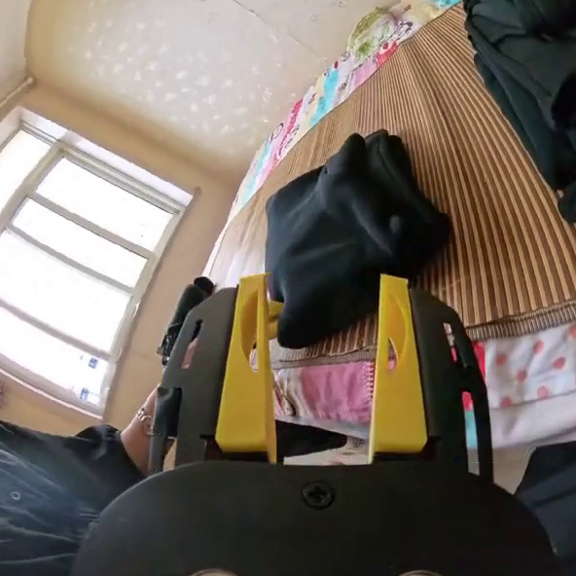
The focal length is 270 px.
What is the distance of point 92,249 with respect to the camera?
193.6 cm

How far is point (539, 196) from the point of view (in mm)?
181

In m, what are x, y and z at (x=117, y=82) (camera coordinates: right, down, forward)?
(-1.493, -1.698, 1.668)

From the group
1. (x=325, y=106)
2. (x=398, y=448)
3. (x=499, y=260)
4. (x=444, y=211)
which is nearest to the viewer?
(x=398, y=448)

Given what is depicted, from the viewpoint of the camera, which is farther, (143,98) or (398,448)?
(143,98)

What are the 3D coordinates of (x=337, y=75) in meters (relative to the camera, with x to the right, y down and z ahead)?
(0.227, -1.103, 1.151)

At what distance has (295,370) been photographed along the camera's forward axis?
412 mm

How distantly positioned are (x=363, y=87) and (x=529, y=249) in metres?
0.85

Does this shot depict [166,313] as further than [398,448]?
Yes

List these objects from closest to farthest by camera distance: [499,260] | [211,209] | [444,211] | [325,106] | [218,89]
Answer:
1. [499,260]
2. [444,211]
3. [325,106]
4. [218,89]
5. [211,209]

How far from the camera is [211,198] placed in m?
2.43

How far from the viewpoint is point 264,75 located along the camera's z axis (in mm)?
1552

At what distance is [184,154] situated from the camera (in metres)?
2.31

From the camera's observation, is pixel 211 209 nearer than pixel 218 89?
No

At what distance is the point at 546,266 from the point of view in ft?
0.54

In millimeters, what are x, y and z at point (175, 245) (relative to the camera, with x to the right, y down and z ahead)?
(-942, -347, 2178)

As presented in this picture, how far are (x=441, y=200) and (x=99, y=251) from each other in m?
2.42

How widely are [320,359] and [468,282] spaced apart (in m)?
0.22

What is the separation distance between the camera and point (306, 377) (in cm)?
38.2

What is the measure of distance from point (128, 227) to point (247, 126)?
131.9 centimetres

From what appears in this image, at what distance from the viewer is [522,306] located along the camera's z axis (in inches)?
6.92

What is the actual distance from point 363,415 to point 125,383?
2043 millimetres

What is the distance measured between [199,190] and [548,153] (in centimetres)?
259.0
